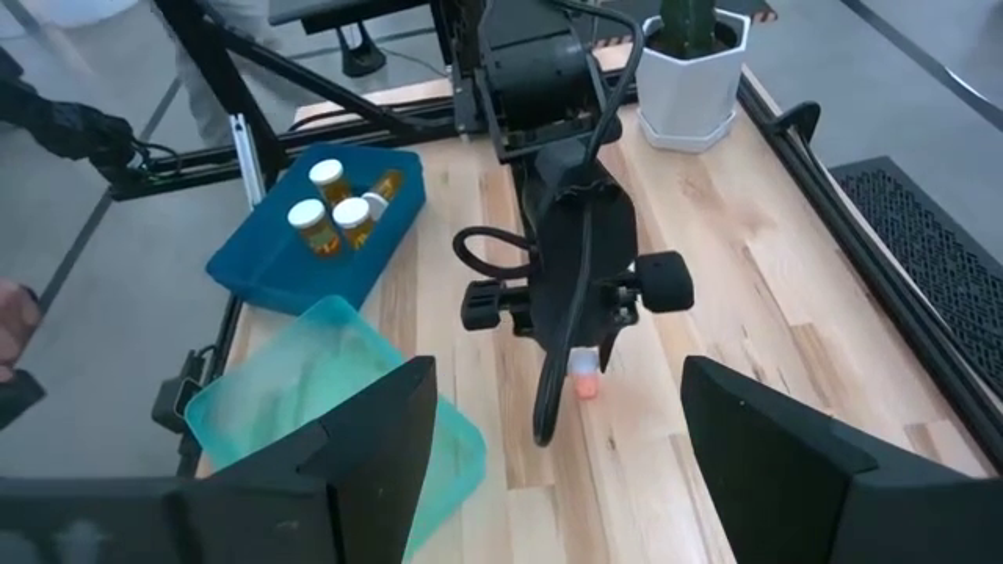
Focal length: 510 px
Width-wise, the blue bin located at [267, 267] comes in at 27.0 cm.
The estimated depth of the teal bin located at [329, 354] from the camera is 58.4 cm.
